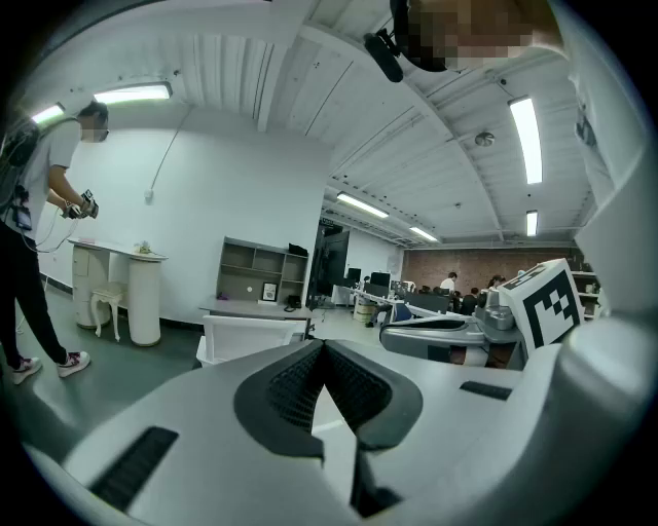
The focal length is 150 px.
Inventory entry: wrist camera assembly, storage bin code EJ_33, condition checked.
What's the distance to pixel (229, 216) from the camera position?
Approximately 1.42 m
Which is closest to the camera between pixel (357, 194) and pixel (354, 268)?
Pixel (357, 194)
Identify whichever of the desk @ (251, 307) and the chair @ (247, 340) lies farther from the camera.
The desk
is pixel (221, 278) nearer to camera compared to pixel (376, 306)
Yes
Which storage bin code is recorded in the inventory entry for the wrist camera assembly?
The recorded storage bin code is EJ_33.
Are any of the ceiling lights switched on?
Yes, several ceiling lights are switched on.
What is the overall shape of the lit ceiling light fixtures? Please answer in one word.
Rectangular
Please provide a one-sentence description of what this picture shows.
A wide-angle view from a gripper with dark, textured fingers shows a large white-walled room with desks, a person standing on the left, and several people in the background.
